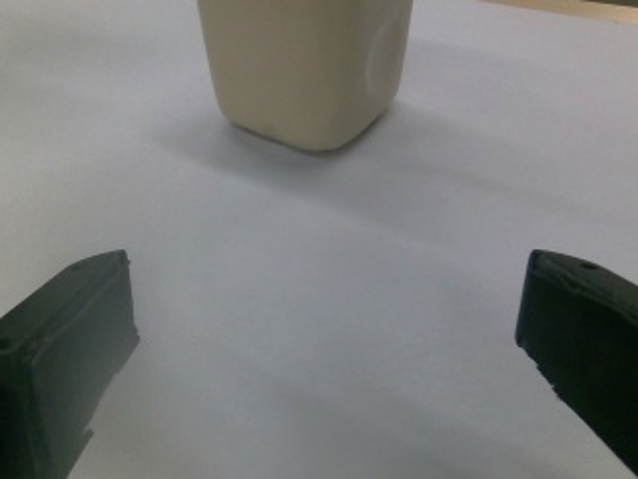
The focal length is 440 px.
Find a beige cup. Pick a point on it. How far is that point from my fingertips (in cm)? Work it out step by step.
Where the fingertips would meet: pixel (320, 264), depth ≈ 11.2 cm
Beige cup: pixel (306, 54), depth ≈ 17.4 cm
Forward = object depth - fingertip depth = 17.4 - 11.2 = 6.2 cm
Right of the fingertips ≈ -0.1 cm
Down from the fingertips ≈ -8.0 cm
Distance = sqrt(forward^2 + right^2 + down^2) = sqrt(6.2^2 + (-0.1)^2 + (-8.0)^2) = 10.1 cm
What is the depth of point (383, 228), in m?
0.179
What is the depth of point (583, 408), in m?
0.076
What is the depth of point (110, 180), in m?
0.211
